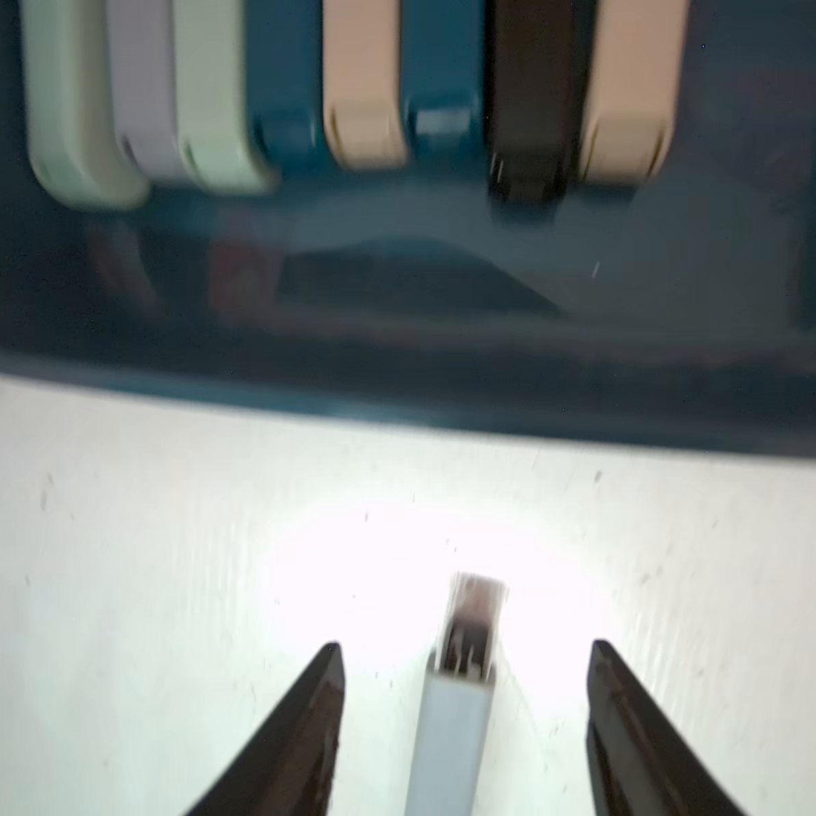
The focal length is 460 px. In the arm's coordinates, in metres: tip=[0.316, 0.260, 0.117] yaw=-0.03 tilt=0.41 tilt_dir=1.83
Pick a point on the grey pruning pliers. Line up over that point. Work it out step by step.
Grey pruning pliers: at (452, 736)
Where the gripper would land: (505, 516)
Offset right in the image ≈ -0.017 m
Offset up in the image ≈ -0.072 m
Image right, in the arm's axes = (cos(yaw), sin(yaw)) = (cos(-0.03), sin(-0.03)) = (1.000, -0.030)
Image up, in the arm's axes = (-sin(yaw), cos(yaw)) = (0.030, 1.000)
Move = offset right × image right + offset up × image up = -0.017 × (1.000, -0.030) + (-0.072) × (0.030, 1.000) = (-0.019, -0.071) m
Target = tip + move = (0.316, 0.260) + (-0.019, -0.071) = (0.297, 0.189) m
Length of the move = √((-0.019)² + (-0.071)²) = 0.073 m
Lined up before the move (within 0.02 m)? 0.073 ≥ 0.02, so no
